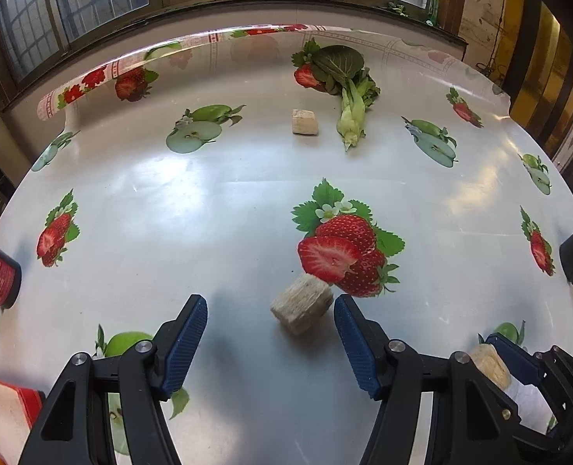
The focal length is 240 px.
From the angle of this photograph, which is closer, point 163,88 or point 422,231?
point 422,231

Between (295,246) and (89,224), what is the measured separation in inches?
7.17

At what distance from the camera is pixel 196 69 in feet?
0.845

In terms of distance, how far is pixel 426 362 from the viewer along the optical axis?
69 mm

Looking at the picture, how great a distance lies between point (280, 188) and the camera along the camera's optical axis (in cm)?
18.1

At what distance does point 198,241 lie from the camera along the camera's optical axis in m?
0.156

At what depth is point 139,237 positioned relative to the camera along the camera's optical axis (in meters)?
0.156

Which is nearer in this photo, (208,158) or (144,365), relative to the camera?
(144,365)

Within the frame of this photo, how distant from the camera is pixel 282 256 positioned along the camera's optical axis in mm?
151

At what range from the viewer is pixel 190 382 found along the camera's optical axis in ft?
0.354

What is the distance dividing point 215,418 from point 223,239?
11.3cm

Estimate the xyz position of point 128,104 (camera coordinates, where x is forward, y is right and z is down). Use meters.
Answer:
(0.257, -0.226, -0.190)

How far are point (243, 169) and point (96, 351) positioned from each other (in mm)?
181

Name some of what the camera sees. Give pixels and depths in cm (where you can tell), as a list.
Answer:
- red tray [29,399]
- bok choy [350,94]: 22.2 cm

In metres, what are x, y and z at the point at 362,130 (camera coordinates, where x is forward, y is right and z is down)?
(0.224, 0.080, -0.105)

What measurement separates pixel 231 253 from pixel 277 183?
2.65 inches

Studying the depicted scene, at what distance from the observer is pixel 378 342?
0.079 m
